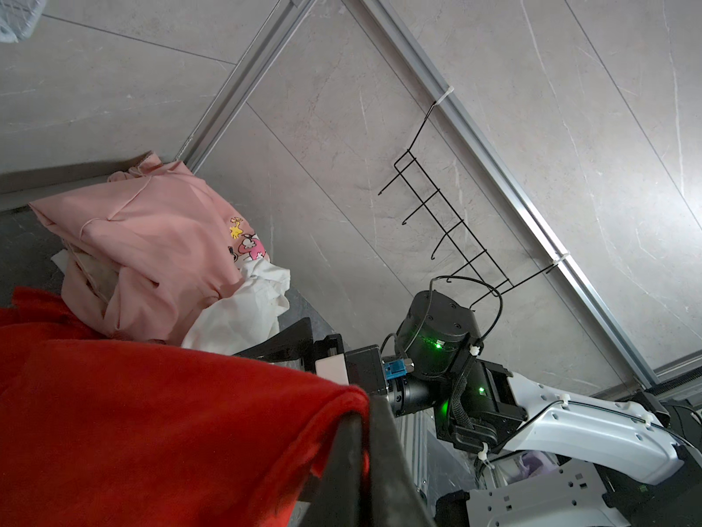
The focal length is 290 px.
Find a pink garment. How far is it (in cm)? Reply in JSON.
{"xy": [149, 222], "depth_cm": 36.3}
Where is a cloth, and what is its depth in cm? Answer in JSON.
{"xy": [237, 323], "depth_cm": 38.2}
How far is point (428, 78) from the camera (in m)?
0.503
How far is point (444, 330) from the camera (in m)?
0.251
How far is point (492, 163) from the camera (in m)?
0.534
